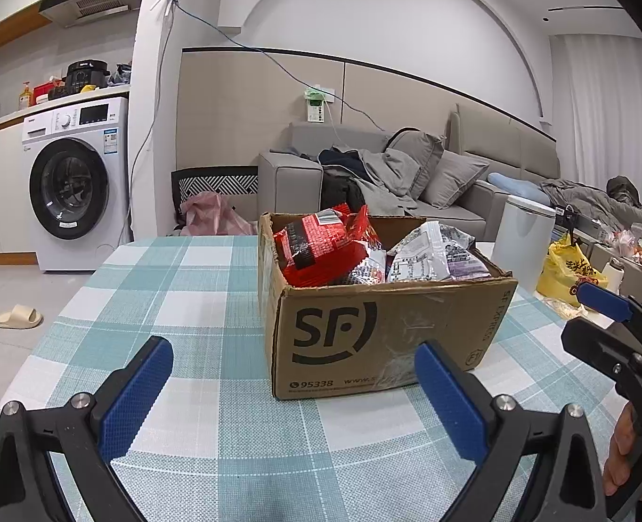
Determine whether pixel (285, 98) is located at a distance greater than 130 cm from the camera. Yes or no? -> yes
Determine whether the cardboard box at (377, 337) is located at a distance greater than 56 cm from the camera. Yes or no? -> no
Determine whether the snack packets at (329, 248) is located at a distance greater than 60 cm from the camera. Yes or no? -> no
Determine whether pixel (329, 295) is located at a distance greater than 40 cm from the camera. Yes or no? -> no
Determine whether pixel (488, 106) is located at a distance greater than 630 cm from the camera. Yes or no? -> no
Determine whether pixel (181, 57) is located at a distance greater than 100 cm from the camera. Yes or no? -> yes
